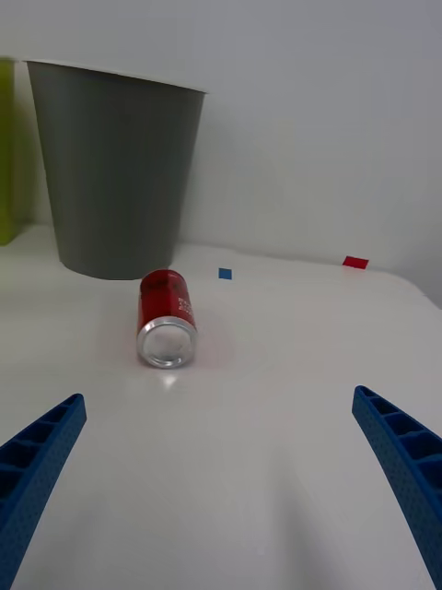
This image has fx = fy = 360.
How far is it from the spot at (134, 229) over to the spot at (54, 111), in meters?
Somewhere around 0.147 m.
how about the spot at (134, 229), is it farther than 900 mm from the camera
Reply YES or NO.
NO
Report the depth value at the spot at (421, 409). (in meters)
About 0.329 m.
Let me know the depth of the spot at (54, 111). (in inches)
I'd estimate 14.5 in.
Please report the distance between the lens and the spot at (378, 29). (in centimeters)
48.1 cm from the camera.
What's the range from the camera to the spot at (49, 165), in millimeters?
About 416 mm from the camera.
